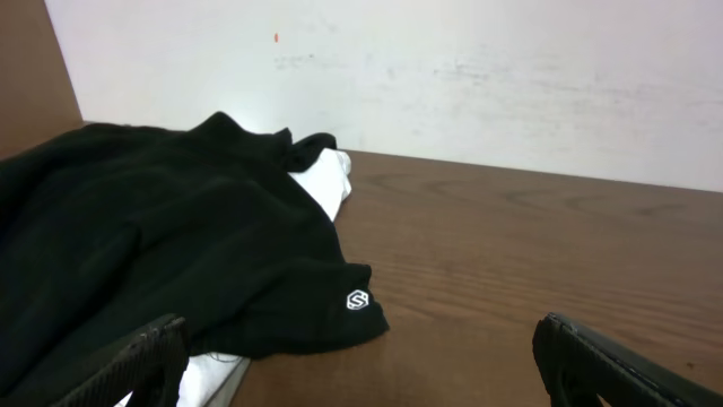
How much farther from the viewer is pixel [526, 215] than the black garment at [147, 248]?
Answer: about 0.207 m
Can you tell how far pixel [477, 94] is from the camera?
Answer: about 0.565 m
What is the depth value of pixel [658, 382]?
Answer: about 0.064 m
